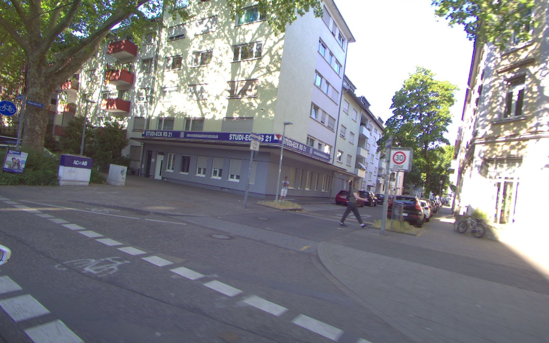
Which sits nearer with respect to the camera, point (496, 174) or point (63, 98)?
point (496, 174)

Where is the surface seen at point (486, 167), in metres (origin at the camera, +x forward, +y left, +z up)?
(14.69, -10.98, 0.56)

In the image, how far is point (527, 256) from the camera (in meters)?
9.42

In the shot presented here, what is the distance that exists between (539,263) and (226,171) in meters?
17.6

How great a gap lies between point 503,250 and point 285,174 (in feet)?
45.5

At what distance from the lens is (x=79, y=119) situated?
1347 inches

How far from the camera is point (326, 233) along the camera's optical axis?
9.18m

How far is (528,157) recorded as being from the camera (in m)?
12.7

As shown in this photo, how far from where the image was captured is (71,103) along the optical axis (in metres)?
34.3

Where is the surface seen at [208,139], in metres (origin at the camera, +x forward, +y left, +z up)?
(20.57, 4.92, 2.75)

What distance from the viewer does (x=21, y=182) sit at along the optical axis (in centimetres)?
1120

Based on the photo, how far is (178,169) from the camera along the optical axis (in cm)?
2413

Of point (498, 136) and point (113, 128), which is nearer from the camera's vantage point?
point (498, 136)

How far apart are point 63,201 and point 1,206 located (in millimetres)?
2609

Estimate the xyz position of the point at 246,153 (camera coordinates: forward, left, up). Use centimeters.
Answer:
(2037, 213, 176)

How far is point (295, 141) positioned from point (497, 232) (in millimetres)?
11861

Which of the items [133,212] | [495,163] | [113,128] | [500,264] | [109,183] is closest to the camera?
[500,264]

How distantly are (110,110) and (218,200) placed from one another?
21.2 meters

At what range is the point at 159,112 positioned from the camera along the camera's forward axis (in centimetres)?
2626

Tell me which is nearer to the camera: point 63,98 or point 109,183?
point 109,183

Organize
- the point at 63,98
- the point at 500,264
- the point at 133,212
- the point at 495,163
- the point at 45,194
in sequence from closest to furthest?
1. the point at 500,264
2. the point at 133,212
3. the point at 45,194
4. the point at 495,163
5. the point at 63,98

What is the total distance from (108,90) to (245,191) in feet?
72.5

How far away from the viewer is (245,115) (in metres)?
20.9
